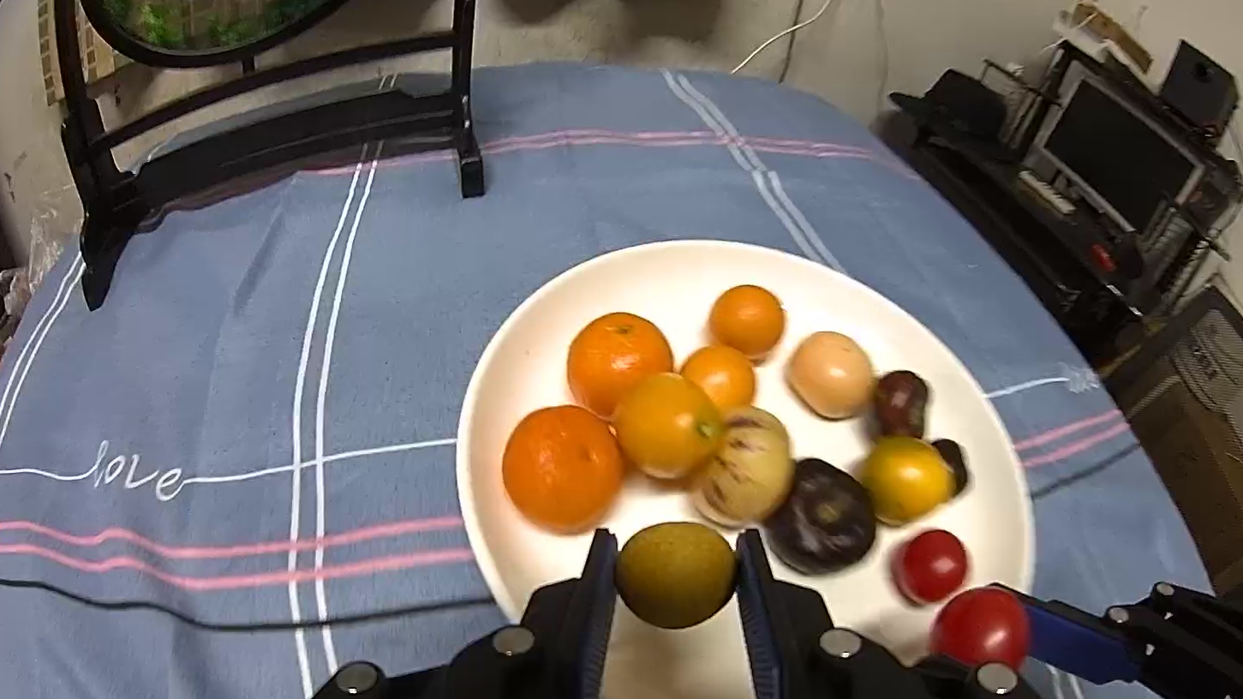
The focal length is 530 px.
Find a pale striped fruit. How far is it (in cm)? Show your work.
Position in the image: (744, 478)
Endpoints: (713, 453), (790, 489)
Apparent span = sqrt((790 - 713)^2 + (489 - 453)^2) = 85 px
Real span: about 3.1 cm
Depth = focal length * real span / apparent span = 530 * 3.1 / 85 = 19.3 cm
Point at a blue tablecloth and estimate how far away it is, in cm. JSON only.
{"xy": [247, 379], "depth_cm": 20.0}
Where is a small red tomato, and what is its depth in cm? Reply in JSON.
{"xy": [932, 565], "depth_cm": 18.4}
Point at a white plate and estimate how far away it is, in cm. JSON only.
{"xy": [538, 311], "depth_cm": 22.3}
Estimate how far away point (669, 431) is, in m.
0.17
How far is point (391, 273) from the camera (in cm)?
26.7
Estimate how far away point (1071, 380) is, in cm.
31.4
